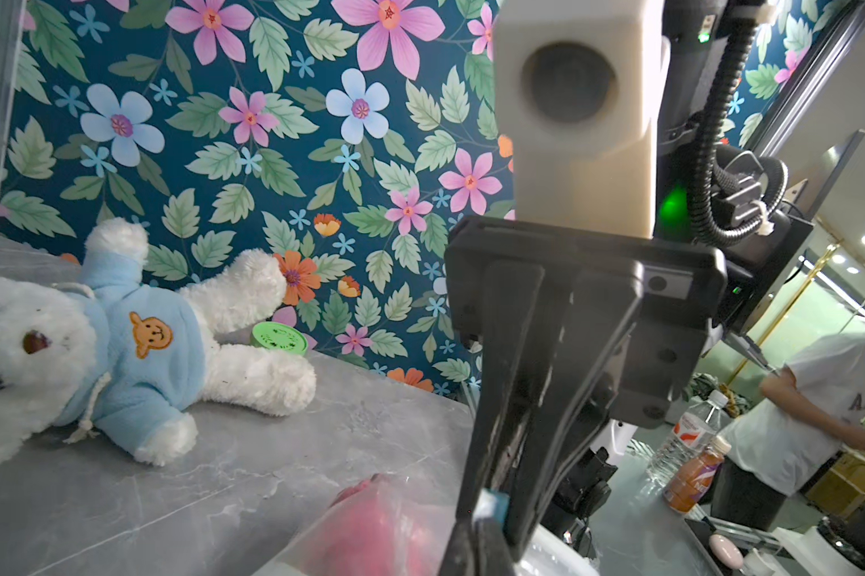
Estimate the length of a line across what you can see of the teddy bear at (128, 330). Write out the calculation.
True size: about 21.0 cm
Opposite edges: (122, 220), (137, 460)
Size in the image = sqrt((137 - 122)^2 + (460 - 220)^2) = 240 px
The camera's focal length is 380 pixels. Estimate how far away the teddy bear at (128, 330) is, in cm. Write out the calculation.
Depth = focal length * true size / size in the image = 380 * 21.0 / 240 = 33.2 cm
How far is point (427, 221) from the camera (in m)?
0.633
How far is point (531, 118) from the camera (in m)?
0.088
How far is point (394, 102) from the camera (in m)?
0.552
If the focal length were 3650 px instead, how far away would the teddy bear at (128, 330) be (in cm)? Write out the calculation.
Depth = focal length * true size / size in the image = 3650 * 21.0 / 240 = 319.4 cm
